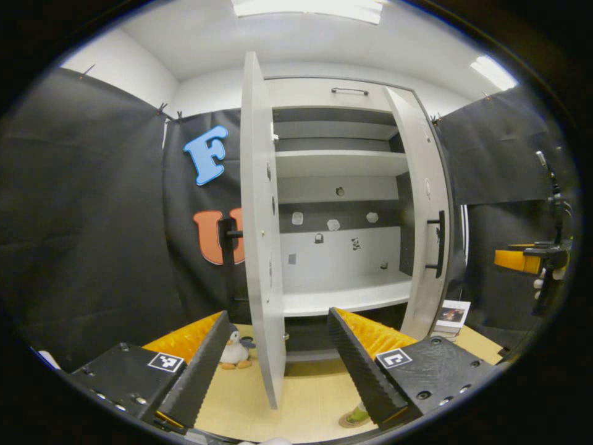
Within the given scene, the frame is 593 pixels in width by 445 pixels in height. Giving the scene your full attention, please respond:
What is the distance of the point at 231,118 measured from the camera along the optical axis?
35.85 inches

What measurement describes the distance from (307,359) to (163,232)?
0.897 metres

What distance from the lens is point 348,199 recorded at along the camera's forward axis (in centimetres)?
69.3

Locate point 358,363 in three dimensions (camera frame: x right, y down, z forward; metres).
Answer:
(0.035, 0.083, 0.075)

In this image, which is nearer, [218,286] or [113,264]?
[113,264]

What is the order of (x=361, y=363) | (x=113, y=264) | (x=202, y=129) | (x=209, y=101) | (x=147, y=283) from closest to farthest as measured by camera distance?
(x=361, y=363) < (x=113, y=264) < (x=147, y=283) < (x=202, y=129) < (x=209, y=101)

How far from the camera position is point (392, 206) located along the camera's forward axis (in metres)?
0.701

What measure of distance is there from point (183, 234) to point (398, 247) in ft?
3.392

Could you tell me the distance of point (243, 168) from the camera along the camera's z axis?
0.634 feet

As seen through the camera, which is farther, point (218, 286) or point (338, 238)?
point (218, 286)

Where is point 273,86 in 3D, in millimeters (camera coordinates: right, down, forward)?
(-52, -437, 433)

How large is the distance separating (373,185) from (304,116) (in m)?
0.381

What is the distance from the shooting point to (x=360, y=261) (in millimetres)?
692

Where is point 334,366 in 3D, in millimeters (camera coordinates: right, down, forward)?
(150, 567, 510)

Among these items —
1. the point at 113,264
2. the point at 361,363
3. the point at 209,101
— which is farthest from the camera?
the point at 209,101

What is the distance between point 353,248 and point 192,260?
821mm

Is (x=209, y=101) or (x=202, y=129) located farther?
(x=209, y=101)

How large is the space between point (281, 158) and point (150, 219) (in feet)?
2.363

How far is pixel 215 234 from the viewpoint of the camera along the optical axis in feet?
3.157

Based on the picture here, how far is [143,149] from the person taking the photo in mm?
675

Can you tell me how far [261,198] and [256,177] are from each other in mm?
34

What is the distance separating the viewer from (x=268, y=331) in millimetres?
210

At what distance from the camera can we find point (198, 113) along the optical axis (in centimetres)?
97.8
